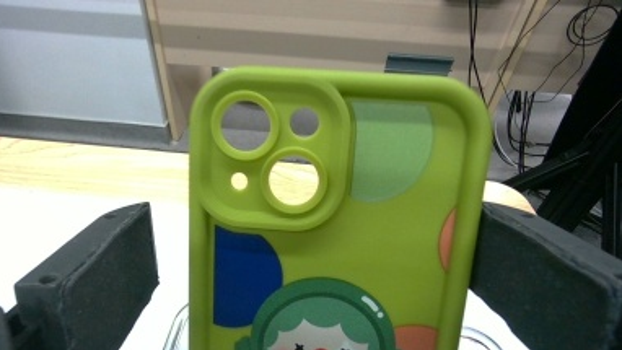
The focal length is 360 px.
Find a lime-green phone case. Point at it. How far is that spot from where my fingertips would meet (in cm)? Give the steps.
Where the fingertips would meet: pixel (308, 215), depth ≈ 11.2 cm
Lime-green phone case: pixel (336, 245), depth ≈ 8.6 cm
Forward = object depth - fingertip depth = 8.6 - 11.2 = -2.6 cm
Right of the fingertips ≈ 0.5 cm
Down from the fingertips ≈ 0.6 cm
Total distance = sqrt(forward^2 + right^2 + down^2) = sqrt((-2.6)^2 + 0.5^2 + 0.6^2) = 2.7 cm
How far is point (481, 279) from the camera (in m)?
0.091
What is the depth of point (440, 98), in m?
0.079
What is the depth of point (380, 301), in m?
0.087
